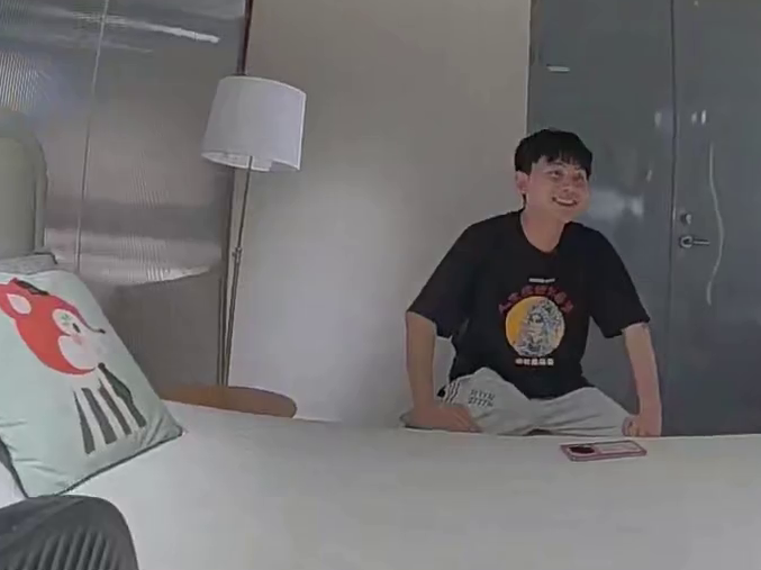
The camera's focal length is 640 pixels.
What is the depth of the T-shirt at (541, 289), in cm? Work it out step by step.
True size ≈ 52.9 cm
Endpoints: (463, 374), (596, 231)
Size in the image = √((596 − 463)² + (374 − 231)²) = 195 px
Depth = focal length × true size ÷ size in the image = 640 × 52.9 ÷ 195 = 173.6 cm
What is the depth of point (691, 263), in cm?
290.8
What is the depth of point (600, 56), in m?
2.96
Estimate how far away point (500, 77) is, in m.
2.94
